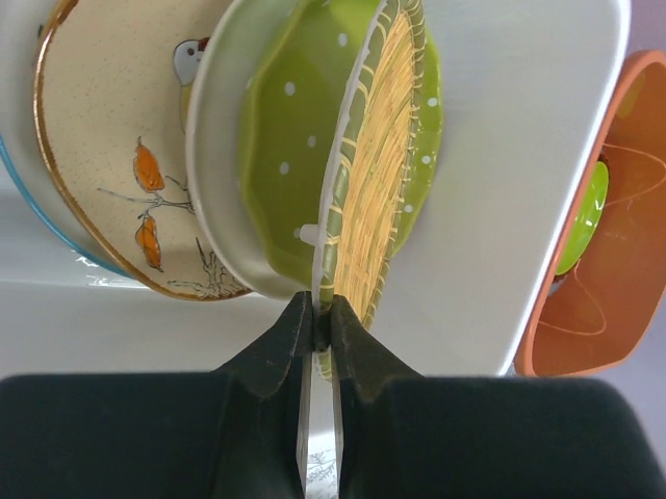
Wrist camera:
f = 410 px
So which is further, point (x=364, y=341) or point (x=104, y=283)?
It would be point (x=104, y=283).

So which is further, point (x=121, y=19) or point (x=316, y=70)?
It would be point (x=316, y=70).

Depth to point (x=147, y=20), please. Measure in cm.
Its depth is about 18.8 centimetres.

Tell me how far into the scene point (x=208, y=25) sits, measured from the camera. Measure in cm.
Around 21.3 centimetres.

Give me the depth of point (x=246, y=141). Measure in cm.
Its depth is about 20.6 centimetres.

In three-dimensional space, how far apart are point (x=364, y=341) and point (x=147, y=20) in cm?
Roughly 18.4 centimetres.

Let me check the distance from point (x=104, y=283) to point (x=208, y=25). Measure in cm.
Approximately 15.9 centimetres.

